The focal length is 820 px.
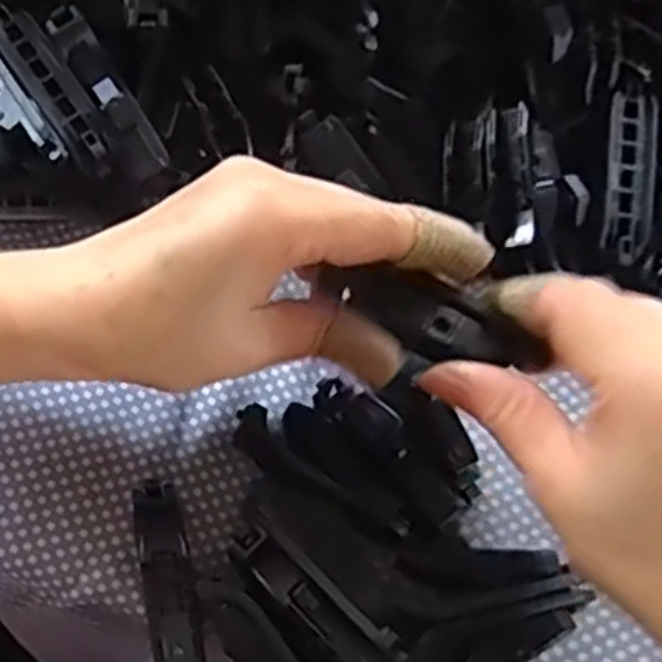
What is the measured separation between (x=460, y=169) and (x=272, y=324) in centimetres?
12.0

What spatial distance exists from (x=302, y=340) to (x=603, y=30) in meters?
0.180

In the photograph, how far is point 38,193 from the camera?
1.062 feet

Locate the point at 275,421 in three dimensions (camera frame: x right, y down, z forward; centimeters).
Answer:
(-2.3, 3.5, 31.4)

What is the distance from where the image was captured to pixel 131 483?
293 mm

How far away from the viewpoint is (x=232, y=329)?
9.67 inches

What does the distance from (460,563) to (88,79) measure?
0.739 feet

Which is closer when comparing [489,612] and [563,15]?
[489,612]

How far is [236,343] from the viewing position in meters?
0.248

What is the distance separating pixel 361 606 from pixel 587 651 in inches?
3.51

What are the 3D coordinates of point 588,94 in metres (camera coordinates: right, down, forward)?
(0.093, -0.088, 0.353)

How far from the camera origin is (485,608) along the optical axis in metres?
0.287

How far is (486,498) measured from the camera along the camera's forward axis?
32.2 cm

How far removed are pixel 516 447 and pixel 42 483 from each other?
0.529 feet

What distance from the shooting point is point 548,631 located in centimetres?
28.9

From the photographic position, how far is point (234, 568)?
27.4 cm

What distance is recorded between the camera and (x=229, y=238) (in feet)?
0.767

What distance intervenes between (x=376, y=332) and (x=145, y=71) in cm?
15.0

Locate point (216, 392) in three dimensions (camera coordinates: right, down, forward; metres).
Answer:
(-0.045, 0.024, 0.313)

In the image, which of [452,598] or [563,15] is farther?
[563,15]
